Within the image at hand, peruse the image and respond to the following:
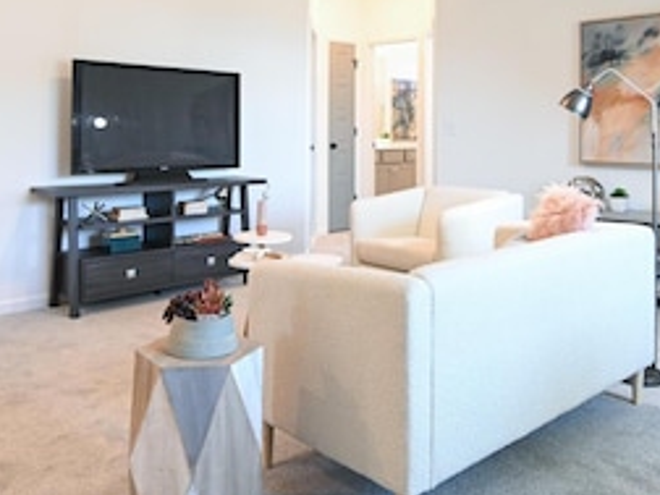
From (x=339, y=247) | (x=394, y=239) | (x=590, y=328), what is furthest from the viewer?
(x=339, y=247)

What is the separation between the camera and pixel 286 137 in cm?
547

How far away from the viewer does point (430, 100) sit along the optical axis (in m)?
6.20

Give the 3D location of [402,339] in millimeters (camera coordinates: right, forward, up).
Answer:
(184, 1786, -215)

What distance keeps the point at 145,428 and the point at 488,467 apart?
117 centimetres

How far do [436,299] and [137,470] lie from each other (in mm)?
843

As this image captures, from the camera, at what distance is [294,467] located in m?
2.39

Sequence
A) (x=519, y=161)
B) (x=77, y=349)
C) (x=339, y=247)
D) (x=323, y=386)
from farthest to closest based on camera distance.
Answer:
1. (x=339, y=247)
2. (x=519, y=161)
3. (x=77, y=349)
4. (x=323, y=386)

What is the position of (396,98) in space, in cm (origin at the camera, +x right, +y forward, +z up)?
(80, 787, 179)

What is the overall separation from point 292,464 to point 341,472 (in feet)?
0.56

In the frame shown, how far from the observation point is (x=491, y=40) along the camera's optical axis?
508cm

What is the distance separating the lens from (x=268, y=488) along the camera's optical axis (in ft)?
7.47

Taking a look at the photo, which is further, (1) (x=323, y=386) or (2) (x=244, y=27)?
(2) (x=244, y=27)

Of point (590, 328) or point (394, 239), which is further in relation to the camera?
point (394, 239)

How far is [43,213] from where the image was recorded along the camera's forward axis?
432 centimetres

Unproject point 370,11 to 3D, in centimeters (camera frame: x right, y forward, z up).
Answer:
(45, 714, 259)

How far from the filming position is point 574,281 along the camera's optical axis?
7.63 ft

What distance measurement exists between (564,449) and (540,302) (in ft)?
2.06

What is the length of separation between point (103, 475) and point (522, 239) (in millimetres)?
1736

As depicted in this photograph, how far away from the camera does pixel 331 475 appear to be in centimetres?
233

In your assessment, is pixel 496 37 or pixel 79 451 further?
pixel 496 37

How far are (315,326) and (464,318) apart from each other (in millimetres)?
425

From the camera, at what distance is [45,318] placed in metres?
4.14
